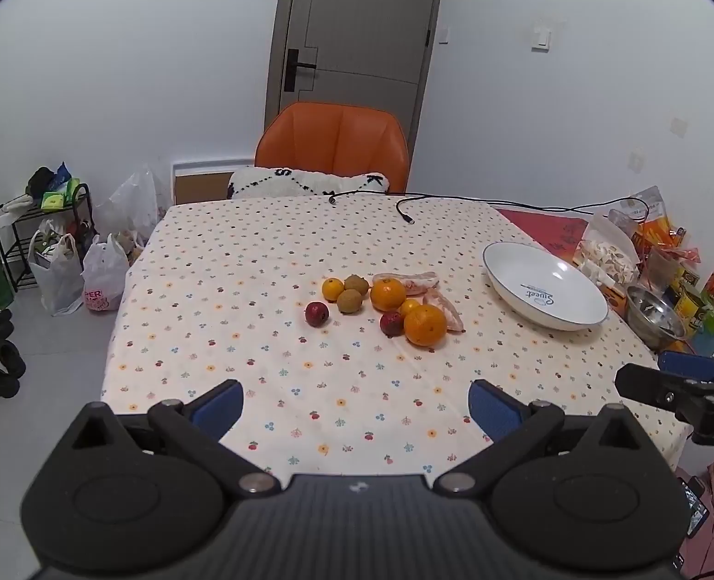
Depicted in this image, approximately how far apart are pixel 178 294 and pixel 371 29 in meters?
1.779

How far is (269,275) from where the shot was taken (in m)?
0.410

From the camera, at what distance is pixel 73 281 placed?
1232 mm

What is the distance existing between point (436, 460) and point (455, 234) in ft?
1.449

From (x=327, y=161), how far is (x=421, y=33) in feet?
4.023

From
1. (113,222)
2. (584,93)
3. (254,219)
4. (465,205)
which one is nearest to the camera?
(254,219)

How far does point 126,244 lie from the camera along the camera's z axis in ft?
4.461

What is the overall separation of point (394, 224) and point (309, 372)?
1.194ft

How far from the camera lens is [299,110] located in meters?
0.983

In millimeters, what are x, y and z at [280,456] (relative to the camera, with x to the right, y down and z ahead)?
(-56, 120, 223)

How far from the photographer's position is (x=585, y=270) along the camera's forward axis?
1.732 ft

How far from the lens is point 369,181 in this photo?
3.177 ft

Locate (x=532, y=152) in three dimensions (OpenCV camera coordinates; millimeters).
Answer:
(674, -536, 1124)

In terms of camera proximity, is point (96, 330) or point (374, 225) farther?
point (96, 330)

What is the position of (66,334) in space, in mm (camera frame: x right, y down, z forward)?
(-1324, 187, 1128)

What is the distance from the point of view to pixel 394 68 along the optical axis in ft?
5.270

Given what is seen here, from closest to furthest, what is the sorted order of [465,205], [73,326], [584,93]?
[465,205] → [584,93] → [73,326]

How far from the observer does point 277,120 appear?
0.969 meters

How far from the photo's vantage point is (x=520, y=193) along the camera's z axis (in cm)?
122.4

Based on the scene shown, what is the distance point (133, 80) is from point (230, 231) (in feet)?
4.829

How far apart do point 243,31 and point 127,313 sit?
1.621 m
